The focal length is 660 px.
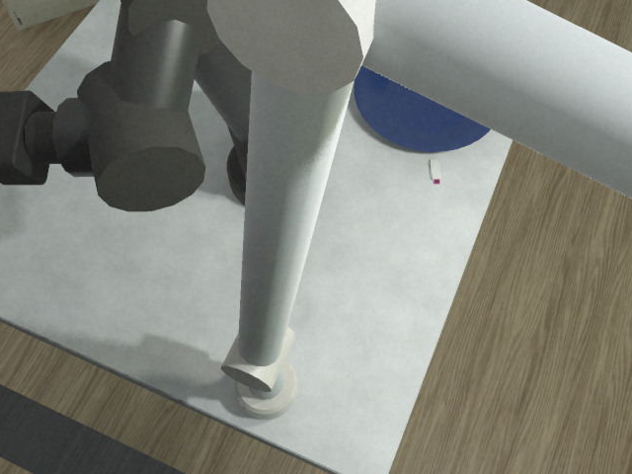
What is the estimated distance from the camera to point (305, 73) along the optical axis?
237 mm

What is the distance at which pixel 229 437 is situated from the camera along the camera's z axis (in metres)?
1.655

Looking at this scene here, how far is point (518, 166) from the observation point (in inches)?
80.22

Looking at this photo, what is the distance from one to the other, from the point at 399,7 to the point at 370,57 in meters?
0.021

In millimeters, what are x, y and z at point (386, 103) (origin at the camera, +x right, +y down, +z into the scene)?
(110, -208, 1030)

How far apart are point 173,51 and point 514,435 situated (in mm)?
1394

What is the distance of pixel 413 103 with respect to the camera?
1031mm

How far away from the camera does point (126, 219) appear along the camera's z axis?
0.937 metres

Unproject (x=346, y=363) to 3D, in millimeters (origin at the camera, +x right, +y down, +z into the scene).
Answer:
(38, 160, 839)

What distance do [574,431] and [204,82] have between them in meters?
1.383

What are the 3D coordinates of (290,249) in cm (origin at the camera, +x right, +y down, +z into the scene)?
(-1.5, 0.7, 40.5)

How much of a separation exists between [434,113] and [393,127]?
0.073 metres

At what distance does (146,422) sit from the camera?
5.488 feet

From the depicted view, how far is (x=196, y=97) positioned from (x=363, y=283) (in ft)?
1.334

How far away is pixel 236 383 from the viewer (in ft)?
2.601

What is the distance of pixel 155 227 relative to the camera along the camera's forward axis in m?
0.931

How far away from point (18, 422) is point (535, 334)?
1.717 meters

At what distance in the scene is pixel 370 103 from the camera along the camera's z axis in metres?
1.019
